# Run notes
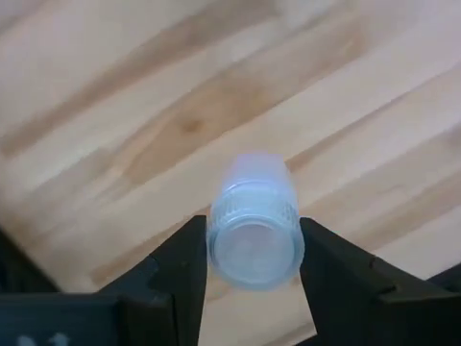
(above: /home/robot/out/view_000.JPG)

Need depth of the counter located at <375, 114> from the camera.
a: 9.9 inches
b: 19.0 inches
a
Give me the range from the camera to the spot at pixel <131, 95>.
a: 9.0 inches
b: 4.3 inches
a
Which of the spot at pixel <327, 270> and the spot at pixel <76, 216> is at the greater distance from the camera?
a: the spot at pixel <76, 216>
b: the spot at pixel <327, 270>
a
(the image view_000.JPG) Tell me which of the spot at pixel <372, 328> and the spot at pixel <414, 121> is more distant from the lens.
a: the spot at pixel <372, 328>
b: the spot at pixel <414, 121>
b
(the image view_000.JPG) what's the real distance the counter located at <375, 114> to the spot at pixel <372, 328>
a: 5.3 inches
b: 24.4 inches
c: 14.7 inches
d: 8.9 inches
d
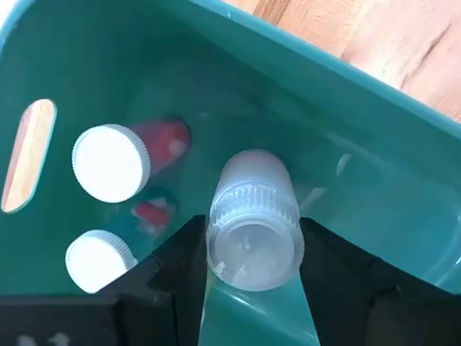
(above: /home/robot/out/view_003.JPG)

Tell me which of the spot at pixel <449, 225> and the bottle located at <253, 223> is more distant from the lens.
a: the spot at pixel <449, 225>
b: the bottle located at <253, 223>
a
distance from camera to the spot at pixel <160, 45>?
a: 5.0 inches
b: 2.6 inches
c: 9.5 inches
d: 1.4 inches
a
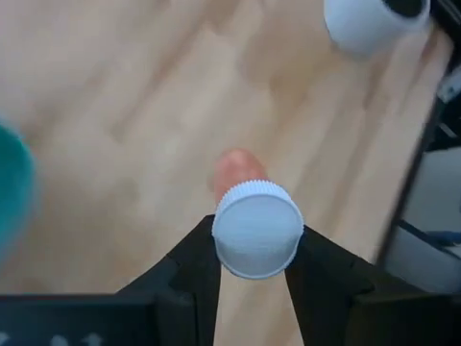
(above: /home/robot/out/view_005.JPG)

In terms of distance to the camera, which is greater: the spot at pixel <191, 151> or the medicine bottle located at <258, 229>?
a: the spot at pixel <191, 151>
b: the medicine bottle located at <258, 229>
a
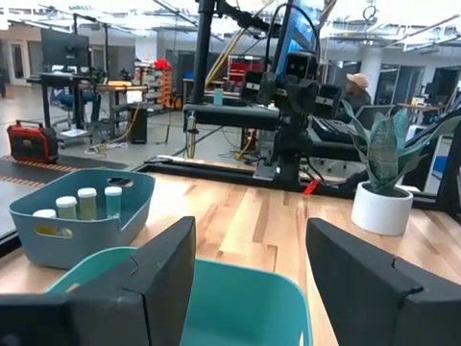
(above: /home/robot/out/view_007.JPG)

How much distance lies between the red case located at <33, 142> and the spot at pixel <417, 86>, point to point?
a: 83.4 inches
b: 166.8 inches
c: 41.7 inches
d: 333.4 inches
b
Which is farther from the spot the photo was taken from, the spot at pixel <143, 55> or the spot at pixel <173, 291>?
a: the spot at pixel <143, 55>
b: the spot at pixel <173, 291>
a
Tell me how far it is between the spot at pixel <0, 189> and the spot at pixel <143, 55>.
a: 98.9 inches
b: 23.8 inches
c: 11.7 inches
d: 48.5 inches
a
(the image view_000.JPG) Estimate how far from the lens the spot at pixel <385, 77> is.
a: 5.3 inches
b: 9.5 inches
b
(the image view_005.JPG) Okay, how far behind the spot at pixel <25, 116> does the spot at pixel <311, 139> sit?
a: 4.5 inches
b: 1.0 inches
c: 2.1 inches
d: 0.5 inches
a
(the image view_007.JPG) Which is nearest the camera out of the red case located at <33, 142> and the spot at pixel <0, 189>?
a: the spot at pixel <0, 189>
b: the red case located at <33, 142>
a
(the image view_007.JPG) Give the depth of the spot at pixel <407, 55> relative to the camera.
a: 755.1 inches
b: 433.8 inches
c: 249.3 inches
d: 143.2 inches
d
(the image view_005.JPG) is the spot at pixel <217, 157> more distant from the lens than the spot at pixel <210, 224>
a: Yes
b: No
a
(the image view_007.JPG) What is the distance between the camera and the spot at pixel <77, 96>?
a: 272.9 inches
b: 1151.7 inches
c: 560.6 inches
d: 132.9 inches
d
